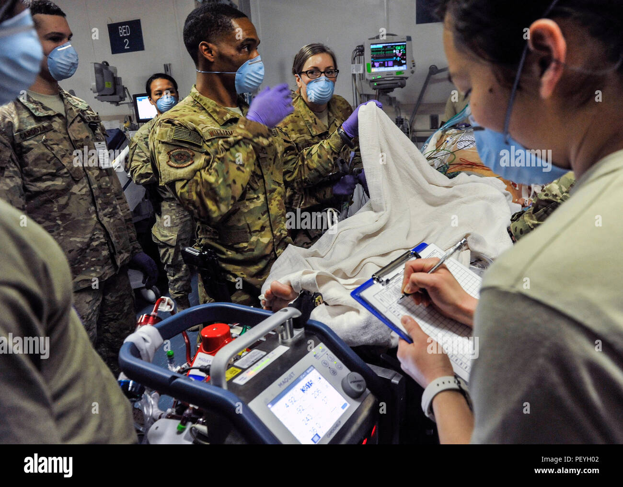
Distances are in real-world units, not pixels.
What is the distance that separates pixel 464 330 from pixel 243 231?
986mm

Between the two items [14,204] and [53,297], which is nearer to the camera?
[53,297]

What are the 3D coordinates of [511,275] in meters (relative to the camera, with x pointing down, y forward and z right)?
(0.03, 0.42, 0.21)

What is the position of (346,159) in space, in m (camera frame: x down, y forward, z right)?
(-0.54, 2.58, 0.23)

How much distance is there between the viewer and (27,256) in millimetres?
436

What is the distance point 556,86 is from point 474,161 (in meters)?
1.81

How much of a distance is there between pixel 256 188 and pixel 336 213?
63cm

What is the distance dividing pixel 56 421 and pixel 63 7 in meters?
5.02

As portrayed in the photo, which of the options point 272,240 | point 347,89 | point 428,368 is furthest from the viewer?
point 347,89

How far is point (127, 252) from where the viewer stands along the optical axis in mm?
2096

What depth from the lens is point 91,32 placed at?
4203 mm

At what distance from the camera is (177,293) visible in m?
2.95

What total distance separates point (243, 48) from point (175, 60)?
9.30 ft

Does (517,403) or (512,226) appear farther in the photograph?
(512,226)

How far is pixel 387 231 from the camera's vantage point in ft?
4.99

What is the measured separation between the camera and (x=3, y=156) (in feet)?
5.31

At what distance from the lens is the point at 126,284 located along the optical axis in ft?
6.90

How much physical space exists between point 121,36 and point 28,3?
303 cm

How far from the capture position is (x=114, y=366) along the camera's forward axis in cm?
209

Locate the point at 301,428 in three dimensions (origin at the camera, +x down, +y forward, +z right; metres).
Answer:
(0.31, 0.68, -0.02)

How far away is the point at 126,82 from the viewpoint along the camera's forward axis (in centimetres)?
432

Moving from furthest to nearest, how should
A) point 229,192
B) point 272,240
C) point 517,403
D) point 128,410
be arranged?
point 272,240 → point 229,192 → point 128,410 → point 517,403
